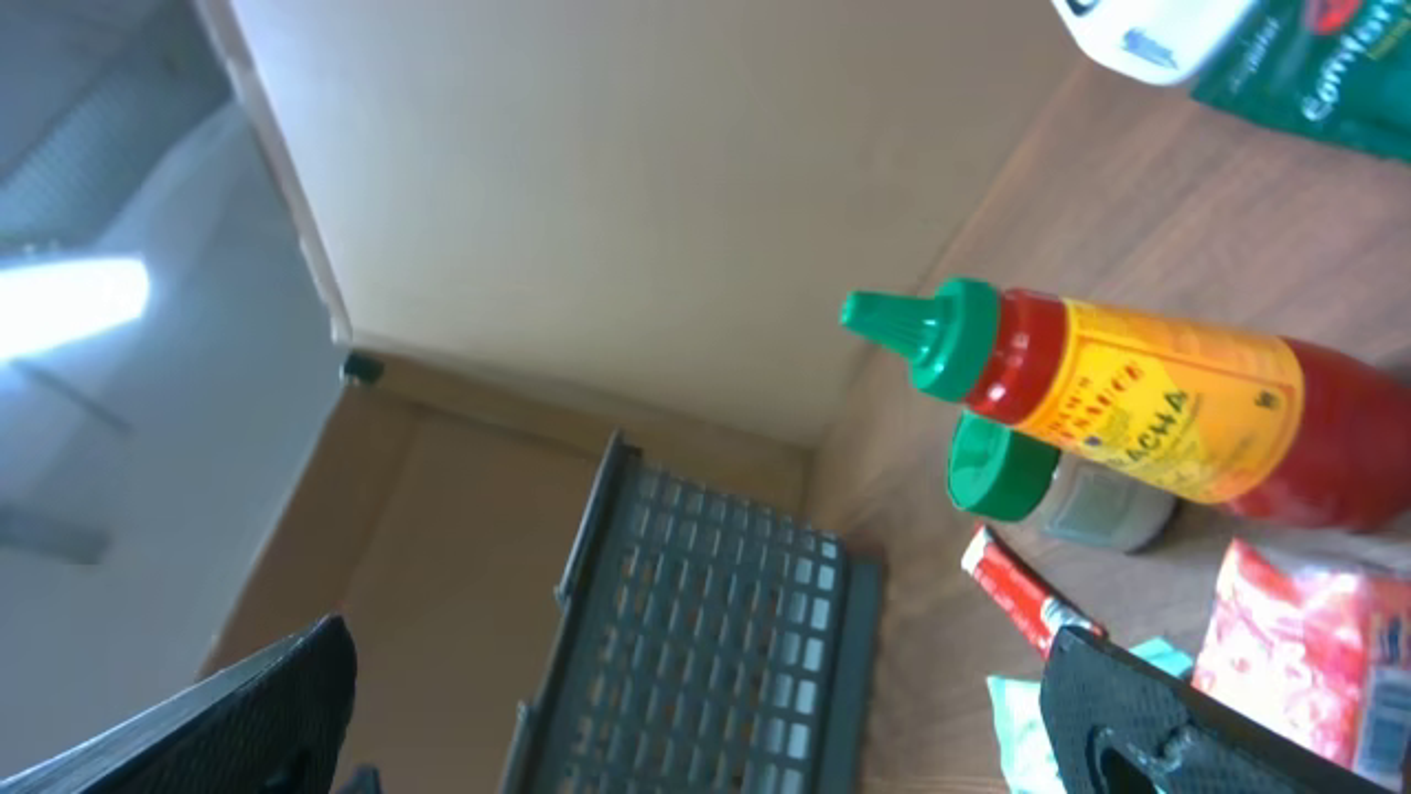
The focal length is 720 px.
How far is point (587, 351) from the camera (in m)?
1.074
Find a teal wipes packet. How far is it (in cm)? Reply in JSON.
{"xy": [1306, 76], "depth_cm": 28.8}
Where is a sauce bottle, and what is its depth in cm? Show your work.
Position in the image: (1251, 420)
Edge pixels: (1114, 469), (1143, 313)
Size in the image = sqrt((1143 - 1114)^2 + (469 - 313)^2) = 159 px
True size ≈ 5.1 cm
Depth = focal length * true size / size in the image = 720 * 5.1 / 159 = 23.1 cm
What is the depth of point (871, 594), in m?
0.656
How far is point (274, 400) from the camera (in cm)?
201.0
